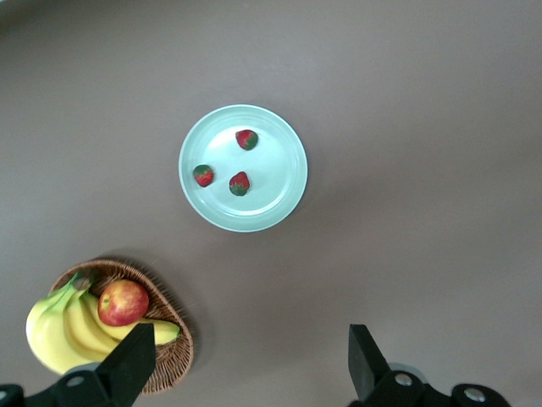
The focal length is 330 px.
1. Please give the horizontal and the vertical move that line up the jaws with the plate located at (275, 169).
right: 13 millimeters and up: 91 millimeters
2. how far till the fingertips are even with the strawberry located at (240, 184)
347 millimeters
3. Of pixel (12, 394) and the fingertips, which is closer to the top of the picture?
the fingertips
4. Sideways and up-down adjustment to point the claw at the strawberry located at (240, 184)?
left: 42 millimeters and up: 67 millimeters
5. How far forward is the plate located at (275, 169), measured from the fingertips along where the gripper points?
369 millimeters
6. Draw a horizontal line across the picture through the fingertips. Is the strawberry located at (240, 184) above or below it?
above
